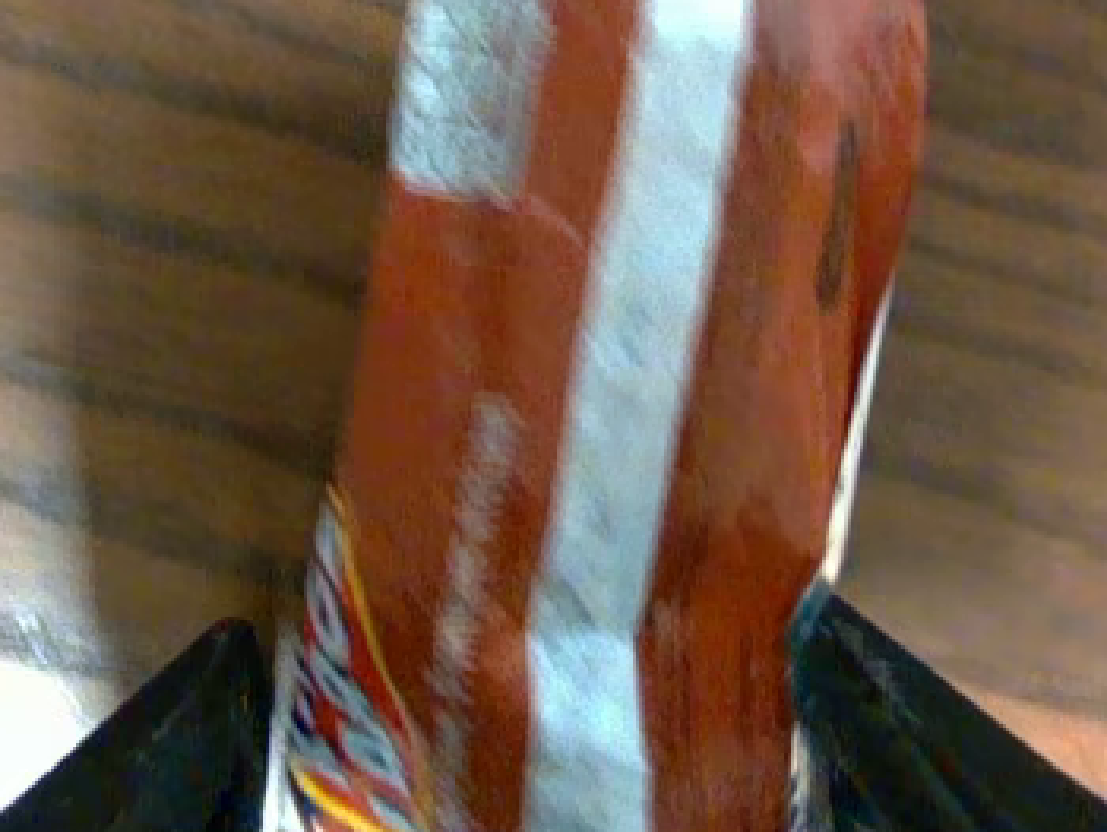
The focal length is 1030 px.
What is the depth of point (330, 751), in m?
0.090
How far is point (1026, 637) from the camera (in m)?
0.109
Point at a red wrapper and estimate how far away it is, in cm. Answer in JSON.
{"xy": [665, 55], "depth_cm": 8.6}
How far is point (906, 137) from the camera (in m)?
0.097
